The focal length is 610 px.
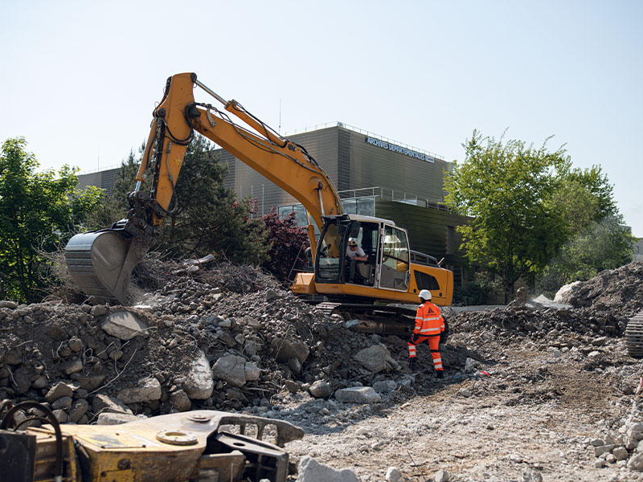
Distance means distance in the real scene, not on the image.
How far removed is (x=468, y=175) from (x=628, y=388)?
23.1m

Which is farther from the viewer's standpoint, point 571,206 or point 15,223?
point 571,206

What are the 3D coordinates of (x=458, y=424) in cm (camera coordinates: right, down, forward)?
(158, 212, 709)

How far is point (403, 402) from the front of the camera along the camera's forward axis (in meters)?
8.67

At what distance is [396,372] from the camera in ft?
33.8

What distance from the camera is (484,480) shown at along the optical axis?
4883 millimetres

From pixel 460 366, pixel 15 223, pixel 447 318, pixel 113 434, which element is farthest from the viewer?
pixel 15 223

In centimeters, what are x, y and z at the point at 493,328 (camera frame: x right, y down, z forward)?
(429, 220, 1531)

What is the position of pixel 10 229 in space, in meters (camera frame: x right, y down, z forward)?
(-9.25, -0.35, 18.38)

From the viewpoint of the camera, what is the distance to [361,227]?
11.7m

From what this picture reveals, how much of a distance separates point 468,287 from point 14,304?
83.7 feet

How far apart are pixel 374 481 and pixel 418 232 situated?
2664cm

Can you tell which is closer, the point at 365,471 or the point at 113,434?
the point at 113,434

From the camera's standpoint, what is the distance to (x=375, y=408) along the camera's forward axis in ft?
27.1

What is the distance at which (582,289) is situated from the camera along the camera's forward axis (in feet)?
66.6

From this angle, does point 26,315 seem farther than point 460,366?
No

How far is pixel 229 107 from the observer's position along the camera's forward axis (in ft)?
36.2

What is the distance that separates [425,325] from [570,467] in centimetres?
531

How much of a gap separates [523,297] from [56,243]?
14.3 meters

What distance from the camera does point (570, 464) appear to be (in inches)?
214

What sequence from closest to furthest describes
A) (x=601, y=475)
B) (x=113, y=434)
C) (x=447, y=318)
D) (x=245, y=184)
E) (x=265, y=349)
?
(x=113, y=434), (x=601, y=475), (x=265, y=349), (x=447, y=318), (x=245, y=184)

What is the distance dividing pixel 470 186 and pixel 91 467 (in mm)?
28825

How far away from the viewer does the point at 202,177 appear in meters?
20.2
